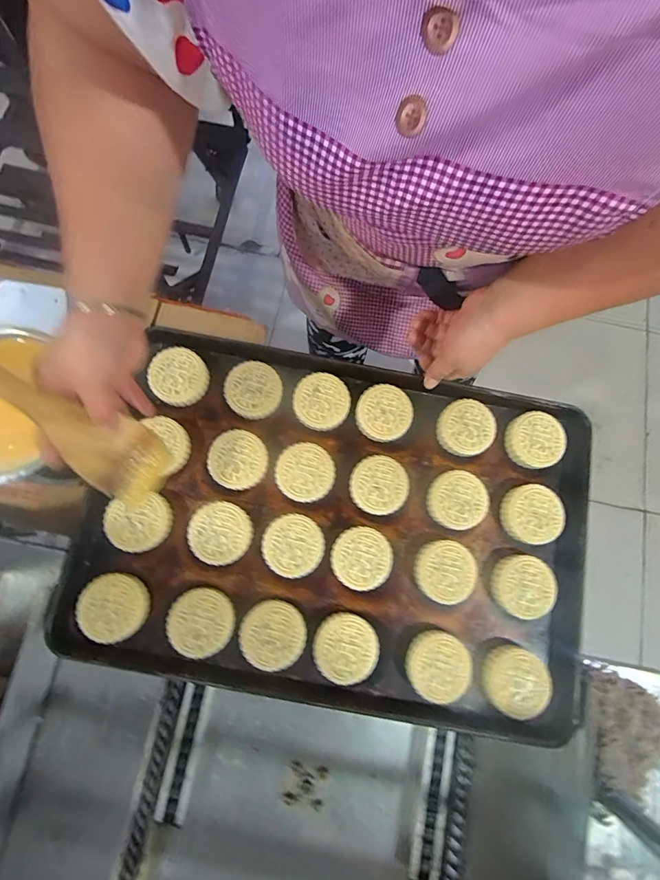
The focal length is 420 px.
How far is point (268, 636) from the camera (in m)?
0.47
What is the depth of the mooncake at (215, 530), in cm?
50.2
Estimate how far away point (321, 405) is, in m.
0.53
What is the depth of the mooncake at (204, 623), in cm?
48.1
